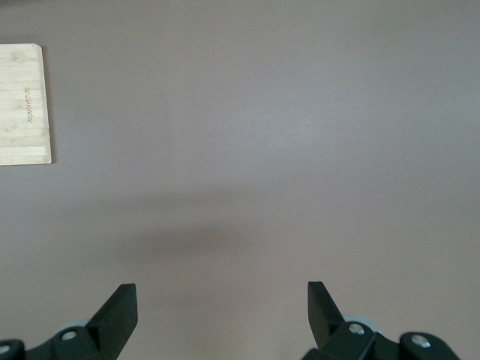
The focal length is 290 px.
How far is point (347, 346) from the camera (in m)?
0.10
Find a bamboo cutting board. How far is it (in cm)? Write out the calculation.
Position in the image: (24, 115)
Endpoints: (22, 44), (25, 164)
Apparent size = √((25 − 22)² + (164 − 44)²) = 120 px
Actual size ≈ 24.0 cm
Distance = focal length × actual size / apparent size = 290 × 24.0 / 120 = 58.0 cm
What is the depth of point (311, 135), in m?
0.60
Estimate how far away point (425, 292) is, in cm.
62.8
